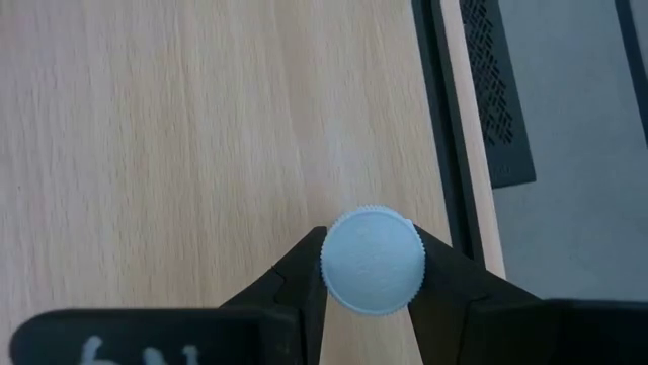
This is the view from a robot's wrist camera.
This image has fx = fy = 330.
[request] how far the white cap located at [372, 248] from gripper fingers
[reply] approx. 1.0 in
